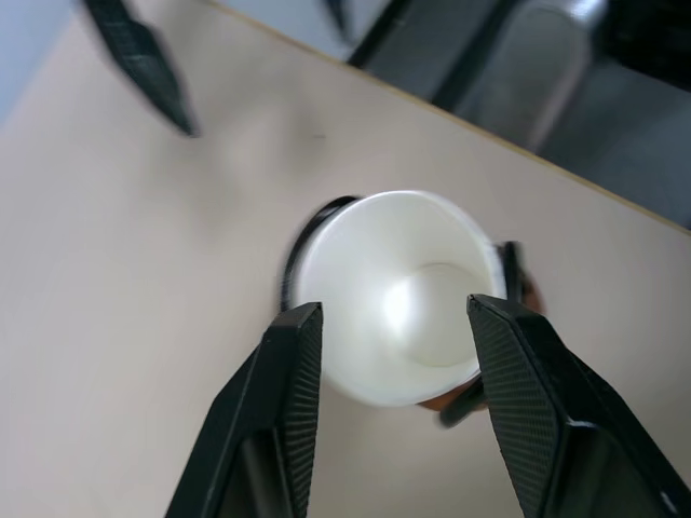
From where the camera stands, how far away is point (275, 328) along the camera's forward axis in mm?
81

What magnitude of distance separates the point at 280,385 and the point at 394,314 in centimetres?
15.7

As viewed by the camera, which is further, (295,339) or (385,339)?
(385,339)

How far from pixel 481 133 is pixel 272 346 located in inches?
9.31

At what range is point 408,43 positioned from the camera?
2.977ft

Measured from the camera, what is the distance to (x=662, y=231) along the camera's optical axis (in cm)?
22.6

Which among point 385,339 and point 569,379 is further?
point 385,339

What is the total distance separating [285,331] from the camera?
0.261ft

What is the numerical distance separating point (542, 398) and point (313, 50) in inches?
12.53

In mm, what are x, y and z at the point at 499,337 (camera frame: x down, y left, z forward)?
(15, -30, 83)

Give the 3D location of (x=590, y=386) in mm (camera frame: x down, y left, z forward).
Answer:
(19, -37, 64)

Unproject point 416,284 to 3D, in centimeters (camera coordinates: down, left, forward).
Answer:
(1.2, -3.7, 22.2)

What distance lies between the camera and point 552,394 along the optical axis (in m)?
0.064

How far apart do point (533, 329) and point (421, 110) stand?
23.8cm

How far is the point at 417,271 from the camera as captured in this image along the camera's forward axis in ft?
0.720

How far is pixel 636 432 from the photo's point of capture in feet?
0.200

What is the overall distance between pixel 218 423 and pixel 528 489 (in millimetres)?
53

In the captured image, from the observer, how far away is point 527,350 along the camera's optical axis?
7.2 centimetres

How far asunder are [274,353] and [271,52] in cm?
32.2

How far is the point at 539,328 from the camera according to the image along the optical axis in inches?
2.99
